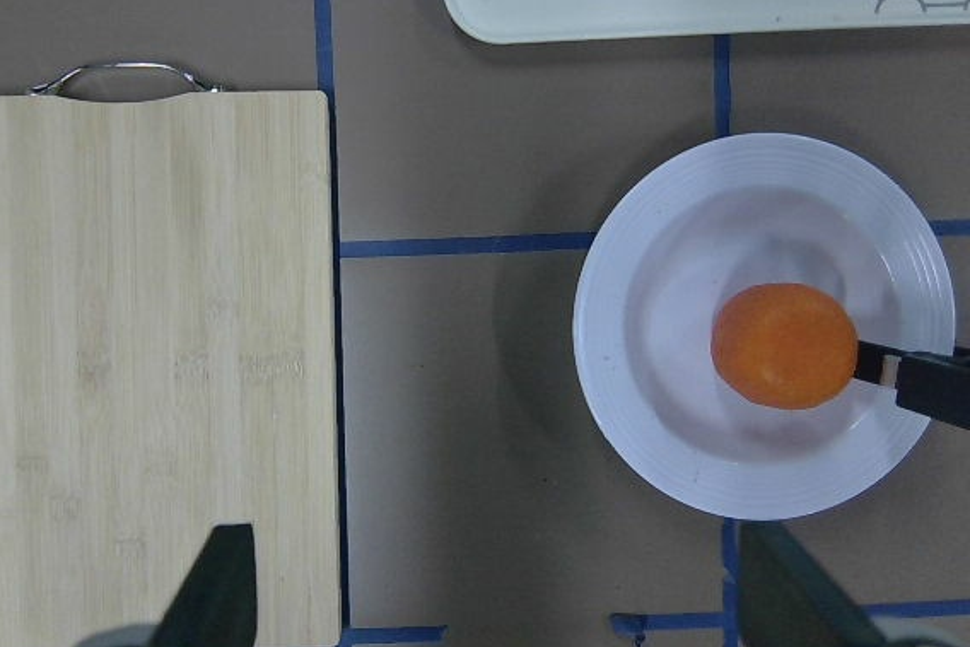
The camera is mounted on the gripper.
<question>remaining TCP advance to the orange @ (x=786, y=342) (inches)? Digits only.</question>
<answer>10.2</answer>
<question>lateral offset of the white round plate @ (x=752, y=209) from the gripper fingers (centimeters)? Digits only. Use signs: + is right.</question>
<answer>17.7</answer>
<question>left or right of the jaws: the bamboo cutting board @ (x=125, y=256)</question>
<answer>left</answer>
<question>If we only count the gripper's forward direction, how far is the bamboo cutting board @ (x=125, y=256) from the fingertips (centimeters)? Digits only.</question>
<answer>31.4</answer>
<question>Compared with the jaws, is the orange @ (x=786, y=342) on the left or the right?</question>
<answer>right</answer>
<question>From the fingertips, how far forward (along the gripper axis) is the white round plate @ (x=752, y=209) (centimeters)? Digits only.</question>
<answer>31.8</answer>
